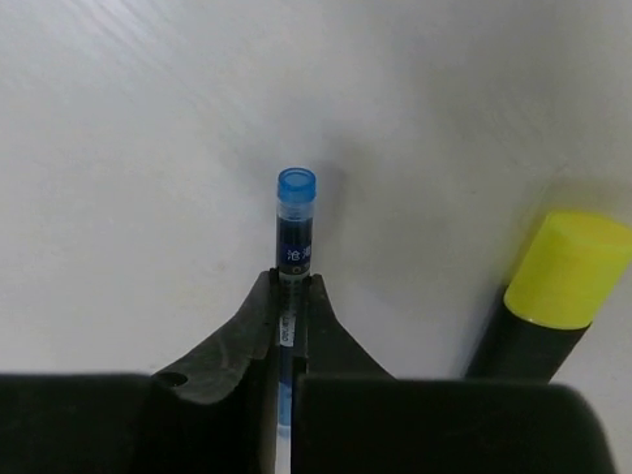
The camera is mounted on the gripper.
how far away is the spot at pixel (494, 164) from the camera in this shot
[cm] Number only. 13.9
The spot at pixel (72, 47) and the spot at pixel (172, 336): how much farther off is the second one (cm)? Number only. 6.2
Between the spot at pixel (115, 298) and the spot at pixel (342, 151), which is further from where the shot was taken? spot at pixel (115, 298)
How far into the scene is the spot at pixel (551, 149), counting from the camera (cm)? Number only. 13.5
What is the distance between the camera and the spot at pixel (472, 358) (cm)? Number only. 18.1
